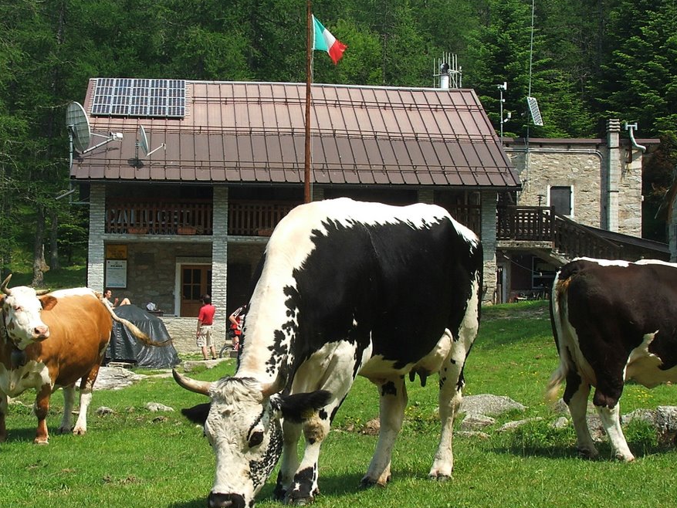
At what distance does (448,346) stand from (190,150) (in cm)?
2493

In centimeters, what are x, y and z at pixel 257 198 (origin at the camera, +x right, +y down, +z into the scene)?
(-285, -194, 3444)

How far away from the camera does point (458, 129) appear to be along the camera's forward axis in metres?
35.0

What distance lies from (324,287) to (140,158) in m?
25.4

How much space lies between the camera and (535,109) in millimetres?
43453

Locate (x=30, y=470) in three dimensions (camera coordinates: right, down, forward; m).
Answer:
(-2.94, 2.07, 9.33)

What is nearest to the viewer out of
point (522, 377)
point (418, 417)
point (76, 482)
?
point (76, 482)

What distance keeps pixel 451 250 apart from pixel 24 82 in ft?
146

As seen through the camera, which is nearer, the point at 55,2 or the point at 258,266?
the point at 258,266

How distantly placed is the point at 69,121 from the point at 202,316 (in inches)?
327

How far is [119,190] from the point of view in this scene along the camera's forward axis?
33.6m

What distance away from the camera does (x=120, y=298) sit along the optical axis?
32.5 meters

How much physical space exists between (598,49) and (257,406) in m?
60.8

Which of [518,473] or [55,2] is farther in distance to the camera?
[55,2]

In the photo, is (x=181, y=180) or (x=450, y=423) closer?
(x=450, y=423)

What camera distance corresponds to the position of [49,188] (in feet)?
148

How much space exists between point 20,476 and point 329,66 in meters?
48.0

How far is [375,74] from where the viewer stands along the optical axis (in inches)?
2315

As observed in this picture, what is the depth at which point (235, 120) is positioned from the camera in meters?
34.2

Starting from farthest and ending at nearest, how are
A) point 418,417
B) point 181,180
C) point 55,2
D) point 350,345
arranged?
point 55,2 > point 181,180 > point 418,417 > point 350,345

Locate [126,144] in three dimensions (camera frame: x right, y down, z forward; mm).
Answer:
(-6957, -3579, 32032)

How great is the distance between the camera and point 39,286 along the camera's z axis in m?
41.7

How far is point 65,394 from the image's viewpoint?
12.4 m
